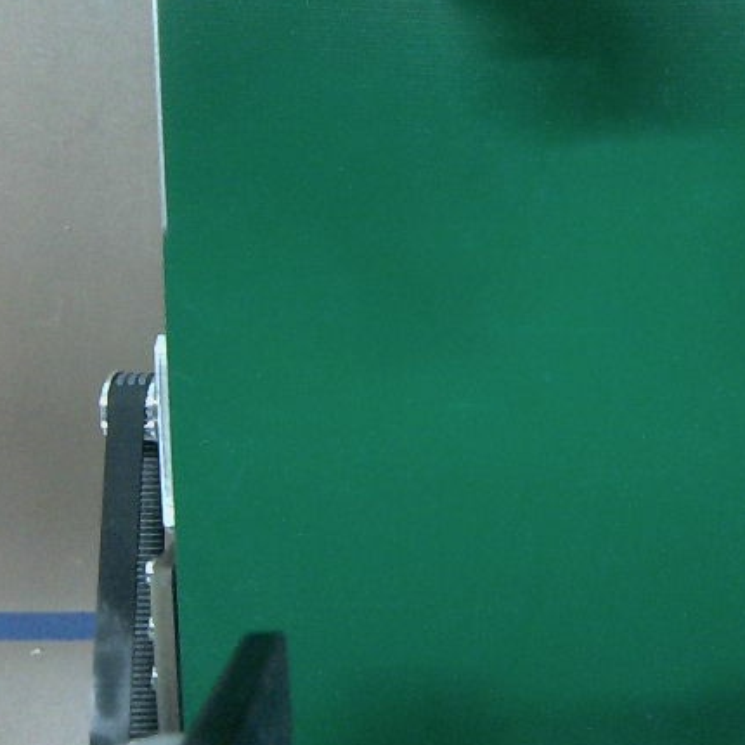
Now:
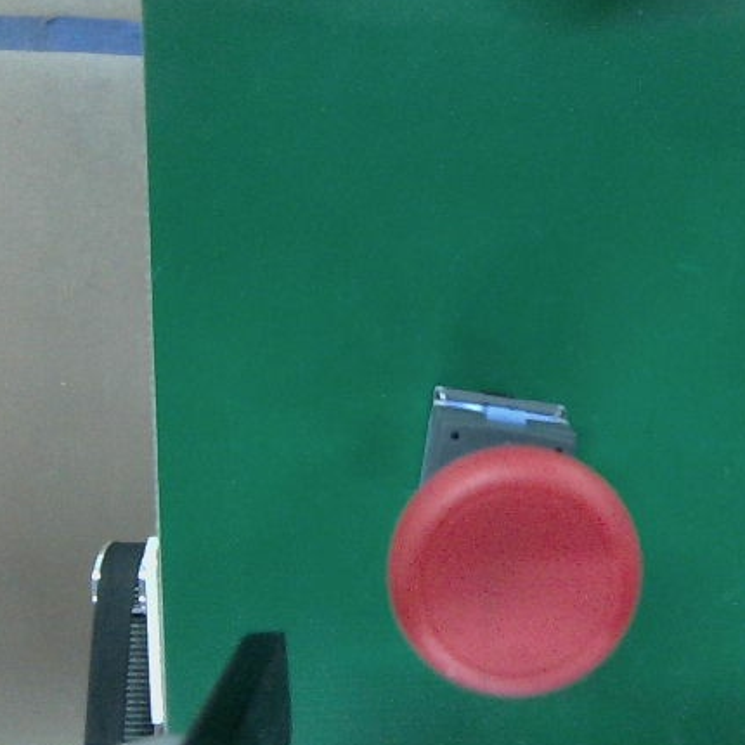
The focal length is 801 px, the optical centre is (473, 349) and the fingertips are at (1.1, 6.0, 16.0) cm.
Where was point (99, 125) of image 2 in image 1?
out of view
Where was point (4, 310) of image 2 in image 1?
[4, 152]
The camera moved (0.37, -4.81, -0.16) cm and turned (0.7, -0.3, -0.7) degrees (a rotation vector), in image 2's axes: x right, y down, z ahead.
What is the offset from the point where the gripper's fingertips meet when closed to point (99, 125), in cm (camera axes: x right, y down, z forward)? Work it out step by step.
In image 1: out of view, so can't triangulate
Depth ≈ 24.6 cm
Right of the camera = (x - centre x) × depth / focal length = (99 - 473) × 24.6 / 801 = -11.5 cm
Down from the camera = (y - centre y) × depth / focal length = (125 - 349) × 24.6 / 801 = -6.9 cm
Offset = (right, down, depth) - fingertips = (-11.5, -6.9, 24.6) - (1.1, 6.0, 16.0) = (-12.6, -12.9, 8.6) cm
Would closing now pinch that exact spot? no
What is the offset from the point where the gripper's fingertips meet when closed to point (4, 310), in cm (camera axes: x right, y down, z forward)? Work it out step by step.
In image 1: (4, 152)
Lens distortion: small
With the camera's turn undone = (4, 152) rotated by (-0.7, 0.3, 0.7) degrees = (13, 157)
Shift in y = 157 - 310 = -153 px
Pixels from centre = 157 - 349 = -192 px
Depth = (focal length × move down - pixels from centre × move ahead) / shift = (801 × (-4.81) - (-192) × (-0.16)) / (-153) = (-3852.81 - 30.72) / (-153) = -3883.53 / (-153) = 25.4 cm
Right of the camera = (x - centre x) × depth / focal length = (4 - 473) × 25.4 / 801 = -14.9 cm
Down from the camera = (y - centre y) × depth / focal length = (310 - 349) × 25.4 / 801 = -1.2 cm
Offset = (right, down, depth) - fingertips = (-14.9, -1.2, 25.4) - (1.1, 6.0, 16.0) = (-16.0, -7.2, 9.4) cm
Would closing now pinch that exact spot? no
